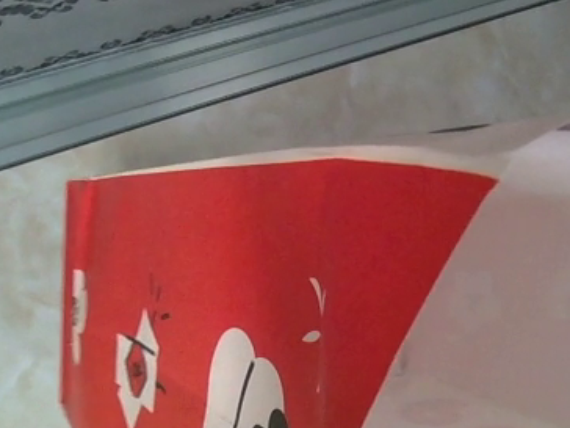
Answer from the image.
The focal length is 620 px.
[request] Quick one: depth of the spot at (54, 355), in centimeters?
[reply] 33.6 cm
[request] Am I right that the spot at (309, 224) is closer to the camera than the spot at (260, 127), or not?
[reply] yes
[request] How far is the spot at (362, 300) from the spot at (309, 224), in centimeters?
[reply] 1.9 cm
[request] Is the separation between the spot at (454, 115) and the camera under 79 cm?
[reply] yes
